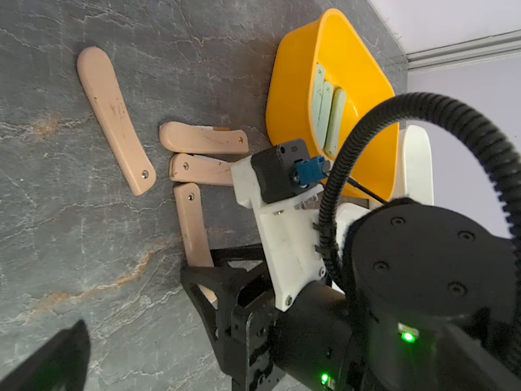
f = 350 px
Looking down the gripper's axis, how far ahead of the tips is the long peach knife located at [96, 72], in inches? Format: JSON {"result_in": 6.6}
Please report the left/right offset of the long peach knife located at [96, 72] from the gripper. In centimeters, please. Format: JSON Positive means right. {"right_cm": -10.1}
